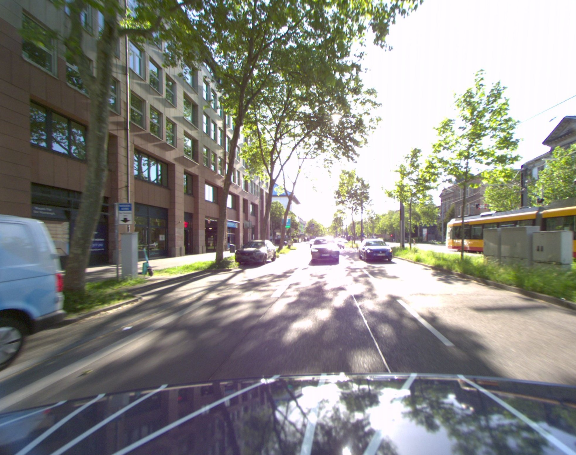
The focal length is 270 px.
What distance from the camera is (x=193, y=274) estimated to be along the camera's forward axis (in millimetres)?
12566

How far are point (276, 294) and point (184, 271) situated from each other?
22.8 feet

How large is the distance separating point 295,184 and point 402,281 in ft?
77.5

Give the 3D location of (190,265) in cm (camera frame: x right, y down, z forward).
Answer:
(-516, 210, 1533)

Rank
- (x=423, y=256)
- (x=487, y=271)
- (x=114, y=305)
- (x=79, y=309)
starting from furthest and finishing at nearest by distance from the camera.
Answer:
1. (x=423, y=256)
2. (x=487, y=271)
3. (x=114, y=305)
4. (x=79, y=309)

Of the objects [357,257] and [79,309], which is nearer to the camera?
[79,309]

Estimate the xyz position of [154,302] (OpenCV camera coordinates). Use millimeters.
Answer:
(-3546, 2071, 7753)

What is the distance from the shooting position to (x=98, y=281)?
1093cm

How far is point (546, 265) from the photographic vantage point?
25.9ft

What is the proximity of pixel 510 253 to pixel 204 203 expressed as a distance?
24.6 m

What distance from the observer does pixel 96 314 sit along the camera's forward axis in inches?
247

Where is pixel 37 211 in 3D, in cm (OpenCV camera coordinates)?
(-1075, -62, 1337)

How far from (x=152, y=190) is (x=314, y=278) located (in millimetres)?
14777

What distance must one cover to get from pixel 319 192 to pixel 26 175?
2064cm

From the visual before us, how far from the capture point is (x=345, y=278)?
30.0 ft

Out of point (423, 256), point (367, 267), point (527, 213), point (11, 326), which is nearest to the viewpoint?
point (11, 326)

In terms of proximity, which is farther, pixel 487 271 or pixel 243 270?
pixel 243 270

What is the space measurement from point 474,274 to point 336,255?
10.7 metres

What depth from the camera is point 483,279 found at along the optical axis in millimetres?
7317

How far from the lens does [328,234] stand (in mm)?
20450

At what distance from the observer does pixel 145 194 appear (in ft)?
64.5

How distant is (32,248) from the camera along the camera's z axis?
13.8 ft

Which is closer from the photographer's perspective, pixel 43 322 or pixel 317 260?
pixel 43 322
